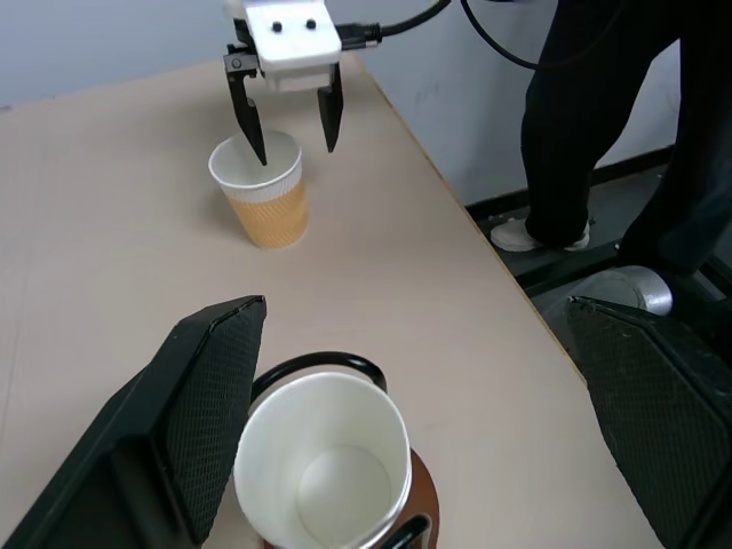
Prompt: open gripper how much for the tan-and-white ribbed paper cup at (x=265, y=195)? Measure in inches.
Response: 2.4 in.

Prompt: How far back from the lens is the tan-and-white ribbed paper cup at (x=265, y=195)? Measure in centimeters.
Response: 34.0 cm.

